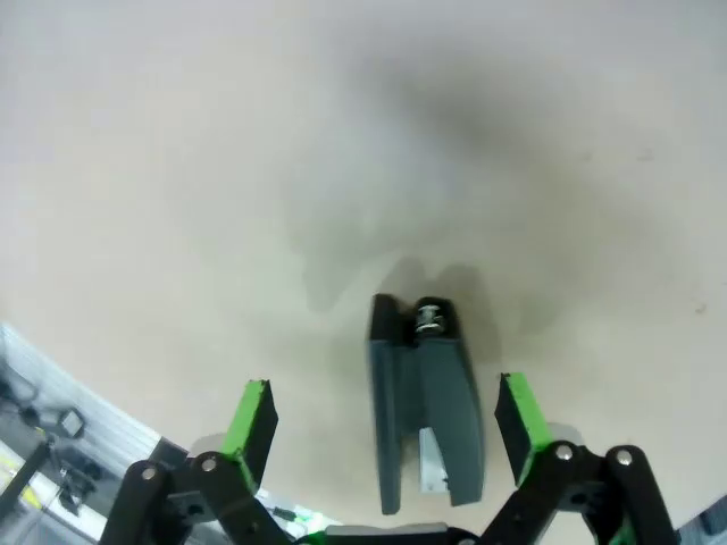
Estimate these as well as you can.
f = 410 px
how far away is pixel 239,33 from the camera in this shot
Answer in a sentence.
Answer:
The camera sees pixel 239,33 at a depth of 4.9 inches.
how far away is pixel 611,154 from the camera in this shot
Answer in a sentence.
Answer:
The camera sees pixel 611,154 at a depth of 4.9 inches.
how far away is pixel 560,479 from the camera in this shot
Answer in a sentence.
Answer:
The camera sees pixel 560,479 at a depth of 3.2 inches.
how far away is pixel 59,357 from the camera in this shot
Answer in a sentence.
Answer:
The camera sees pixel 59,357 at a depth of 9.0 inches.
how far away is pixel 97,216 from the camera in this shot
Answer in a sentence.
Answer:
The camera sees pixel 97,216 at a depth of 6.6 inches.
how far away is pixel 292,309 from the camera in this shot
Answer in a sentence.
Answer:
The camera sees pixel 292,309 at a depth of 6.9 inches.
